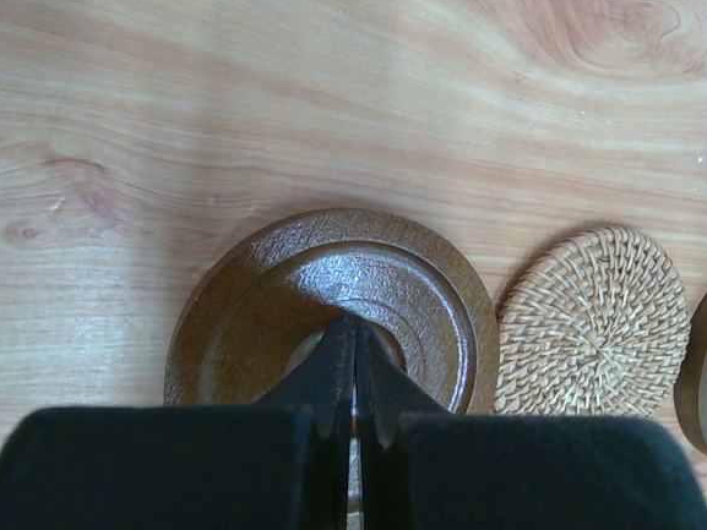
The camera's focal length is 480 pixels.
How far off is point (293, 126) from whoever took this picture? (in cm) Around 14.2 cm.
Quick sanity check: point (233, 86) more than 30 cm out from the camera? No.
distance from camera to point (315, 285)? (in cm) Around 14.1 cm.
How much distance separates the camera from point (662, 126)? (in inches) Around 7.3 in.
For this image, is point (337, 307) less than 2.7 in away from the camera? No.
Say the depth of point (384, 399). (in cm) Around 8.4 cm.
